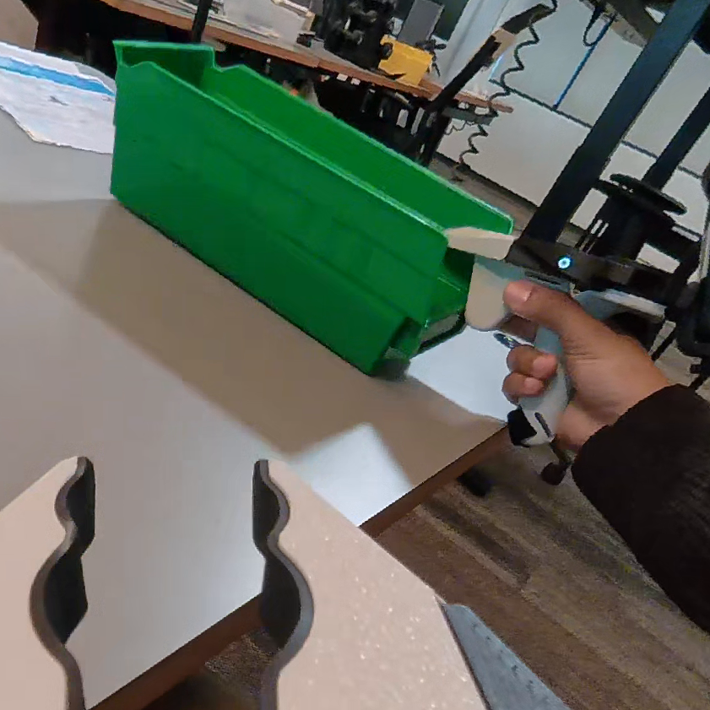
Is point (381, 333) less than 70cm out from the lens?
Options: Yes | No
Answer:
Yes
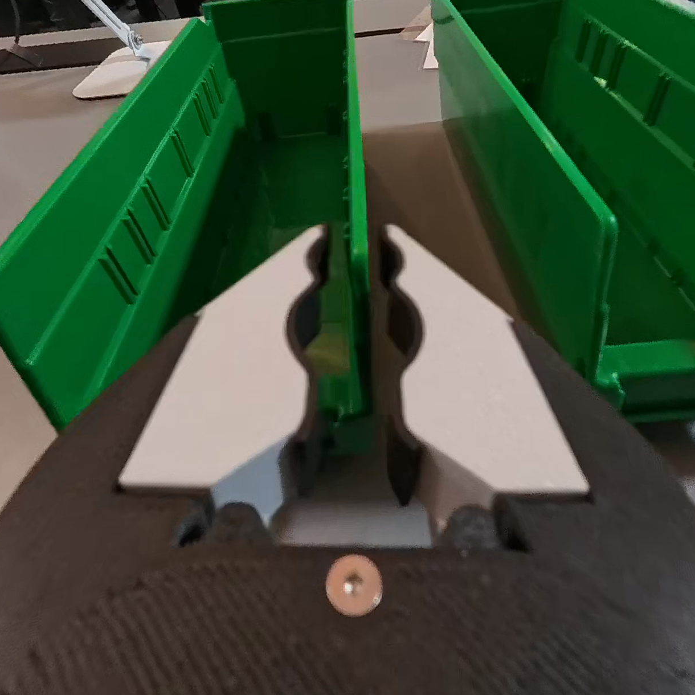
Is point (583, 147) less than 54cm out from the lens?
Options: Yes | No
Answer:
Yes
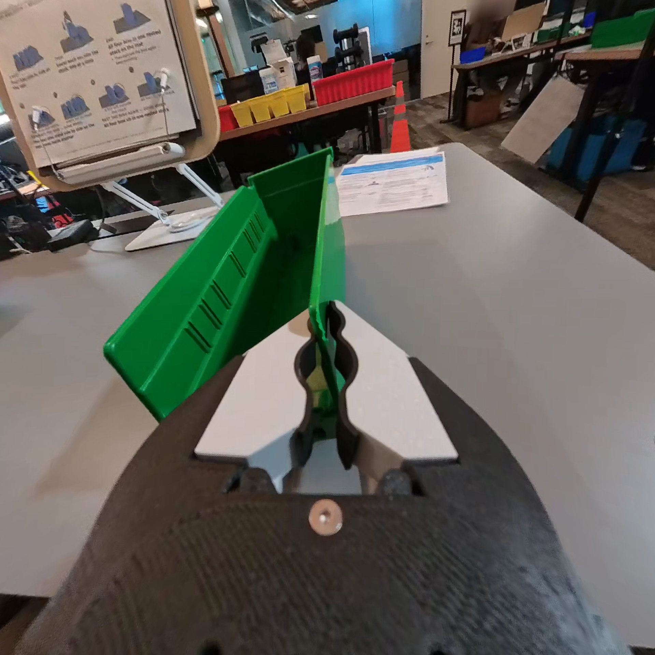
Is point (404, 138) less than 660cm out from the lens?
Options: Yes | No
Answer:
Yes
